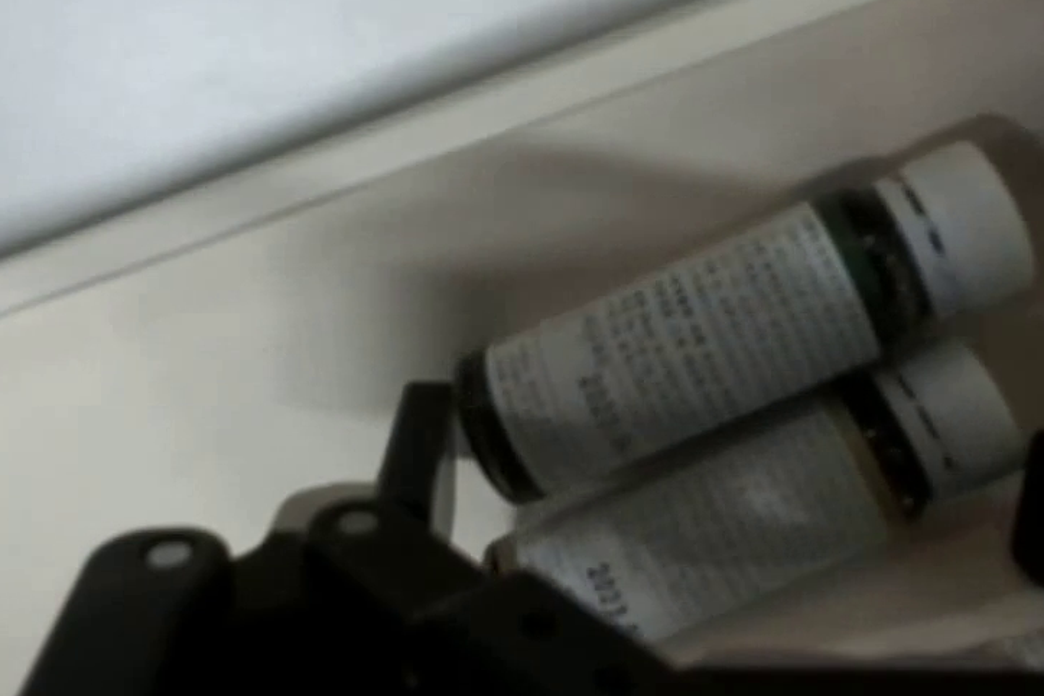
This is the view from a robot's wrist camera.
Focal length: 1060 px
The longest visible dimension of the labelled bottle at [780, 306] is 8.1 cm.
